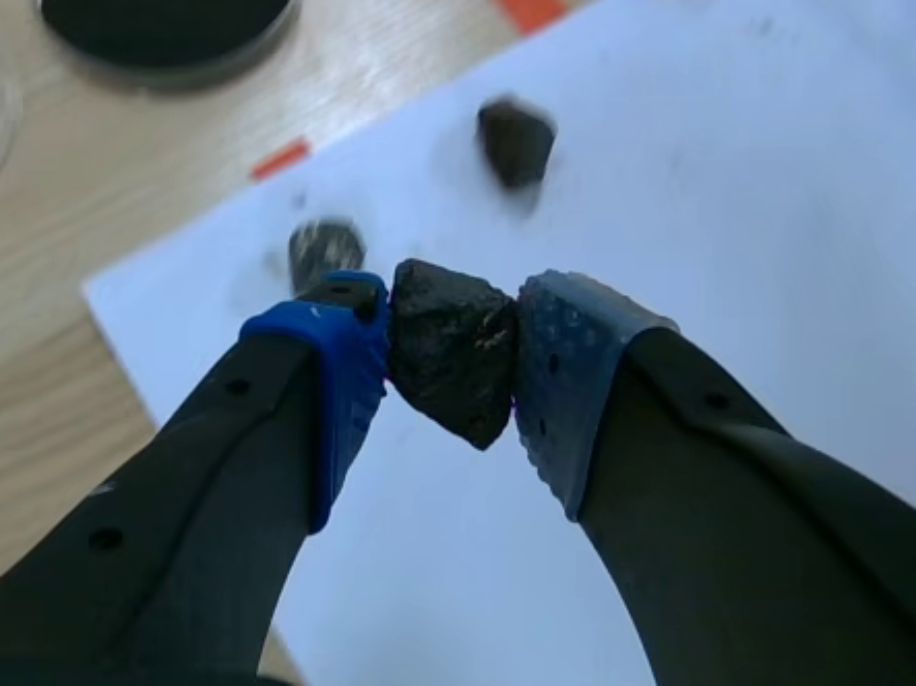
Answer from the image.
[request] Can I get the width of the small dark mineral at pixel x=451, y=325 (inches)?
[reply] 0.9 inches
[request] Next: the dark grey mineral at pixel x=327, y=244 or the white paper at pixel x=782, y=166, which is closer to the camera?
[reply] the dark grey mineral
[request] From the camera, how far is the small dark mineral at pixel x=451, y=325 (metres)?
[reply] 0.140 metres
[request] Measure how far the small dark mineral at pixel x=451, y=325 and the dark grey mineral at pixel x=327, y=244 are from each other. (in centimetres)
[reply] 8.2 centimetres
